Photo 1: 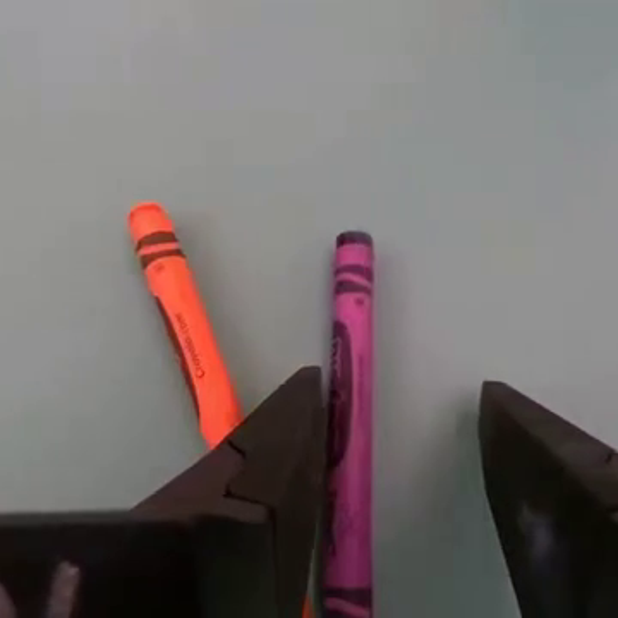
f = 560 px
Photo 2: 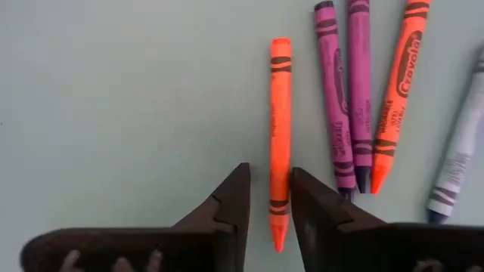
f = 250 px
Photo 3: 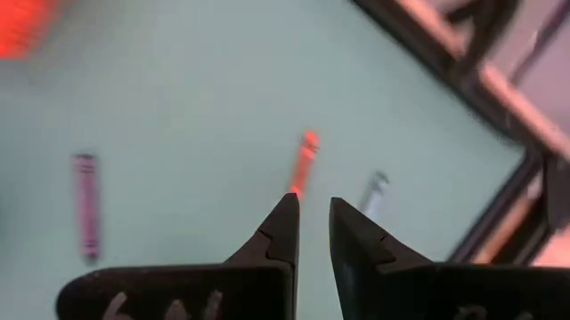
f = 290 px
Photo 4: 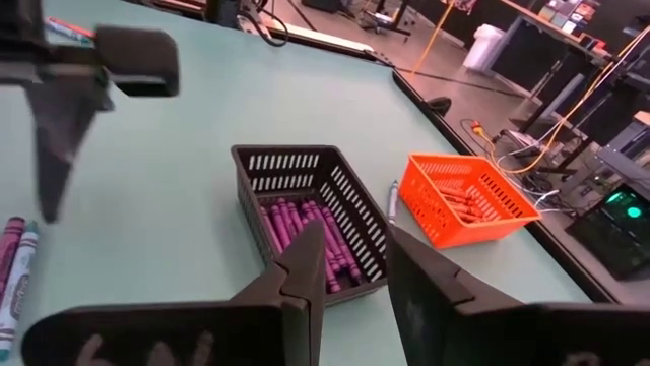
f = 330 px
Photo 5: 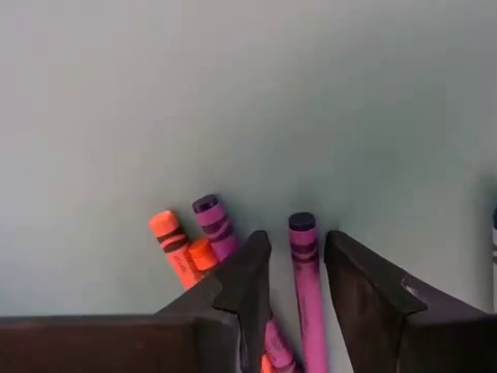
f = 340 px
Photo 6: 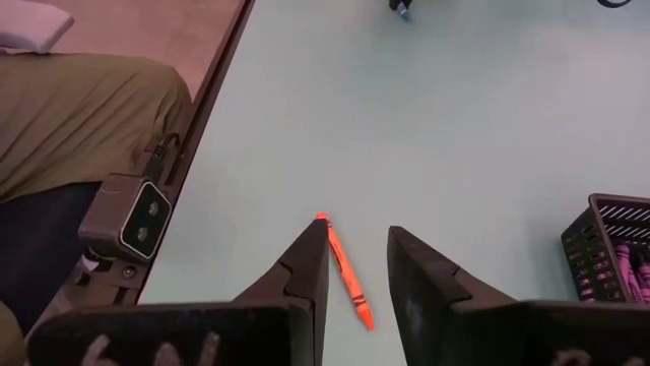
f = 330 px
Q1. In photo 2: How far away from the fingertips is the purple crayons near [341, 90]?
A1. roughly 4.7 centimeters

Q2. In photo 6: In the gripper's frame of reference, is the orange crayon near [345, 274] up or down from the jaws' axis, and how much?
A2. Shift 8.7 centimeters down to line up.

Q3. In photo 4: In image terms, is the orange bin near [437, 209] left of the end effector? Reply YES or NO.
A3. NO

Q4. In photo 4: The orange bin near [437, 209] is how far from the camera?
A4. Estimated at 35.5 centimeters.

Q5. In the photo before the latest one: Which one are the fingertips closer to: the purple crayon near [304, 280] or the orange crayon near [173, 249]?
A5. Should be the purple crayon.

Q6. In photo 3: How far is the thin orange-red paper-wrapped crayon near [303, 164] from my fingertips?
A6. approx 12.6 centimeters

